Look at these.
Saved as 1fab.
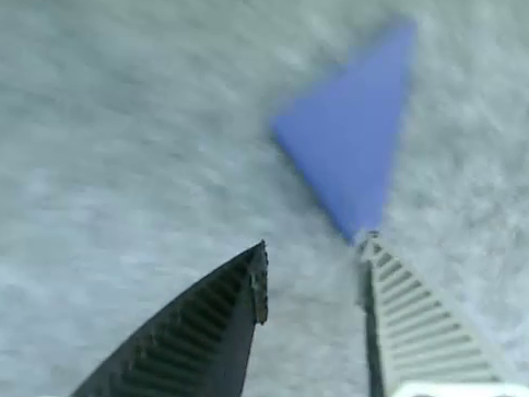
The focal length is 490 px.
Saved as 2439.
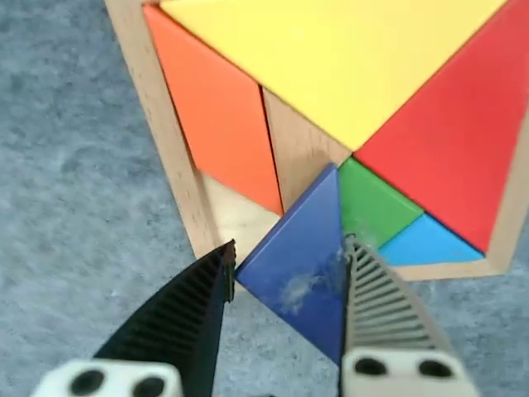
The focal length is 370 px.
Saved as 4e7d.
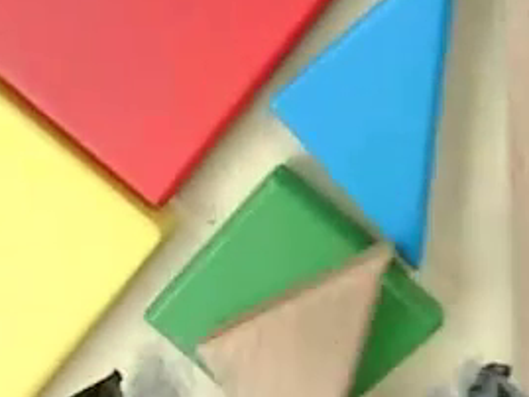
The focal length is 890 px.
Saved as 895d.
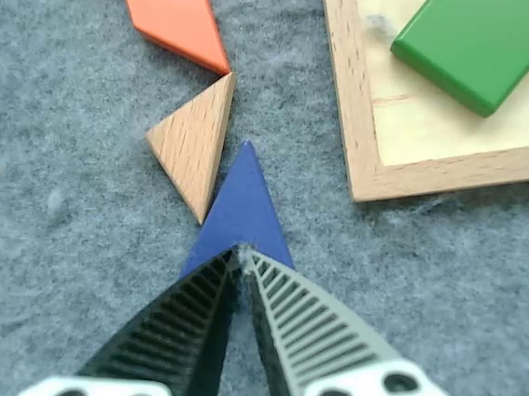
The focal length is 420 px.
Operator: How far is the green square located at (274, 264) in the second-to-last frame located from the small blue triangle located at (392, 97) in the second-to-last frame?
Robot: 3.2 cm
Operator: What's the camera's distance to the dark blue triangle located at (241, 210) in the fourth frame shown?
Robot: 13.0 cm
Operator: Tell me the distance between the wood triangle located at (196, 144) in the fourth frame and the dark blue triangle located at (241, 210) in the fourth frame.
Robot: 2.5 cm
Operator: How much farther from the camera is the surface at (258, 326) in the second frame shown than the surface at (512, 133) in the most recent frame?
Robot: 6.3 cm
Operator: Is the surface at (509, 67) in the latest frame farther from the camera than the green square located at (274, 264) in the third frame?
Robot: no
